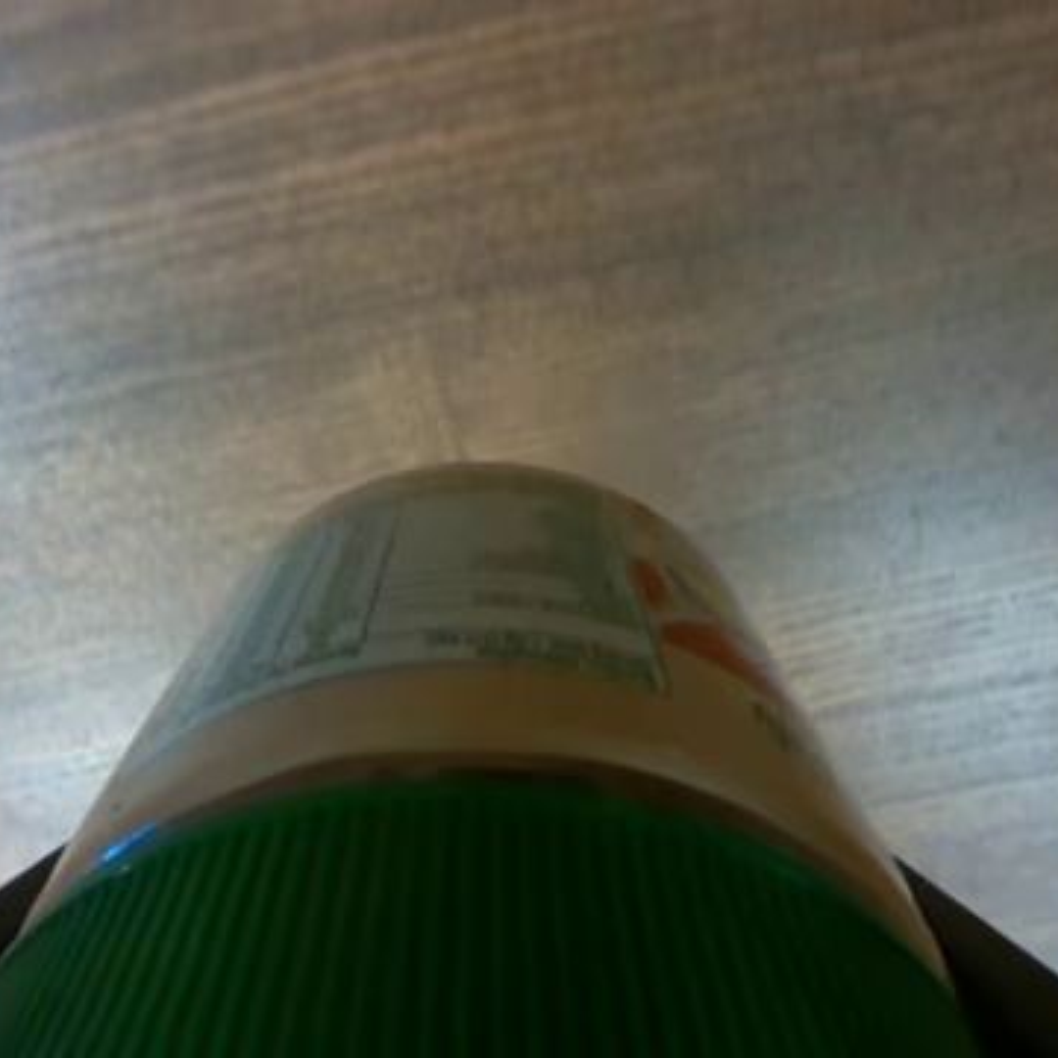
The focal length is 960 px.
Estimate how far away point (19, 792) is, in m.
0.203
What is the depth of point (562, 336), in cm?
16.4
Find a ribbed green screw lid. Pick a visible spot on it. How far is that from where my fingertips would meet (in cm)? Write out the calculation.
Where the fingertips would meet: pixel (473, 876), depth ≈ 9.5 cm
Ribbed green screw lid: pixel (442, 915), depth ≈ 5.1 cm
Ahead = object depth − fingertip depth = 5.1 − 9.5 = -4.4 cm
Right of the fingertips ≈ -0.2 cm
Down from the fingertips ≈ -1.4 cm
Straight-line distance = √(ahead² + right² + down²) = √((-4.4)² + (-0.2)² + (-1.4)²) = 4.6 cm
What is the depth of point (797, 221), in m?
0.157
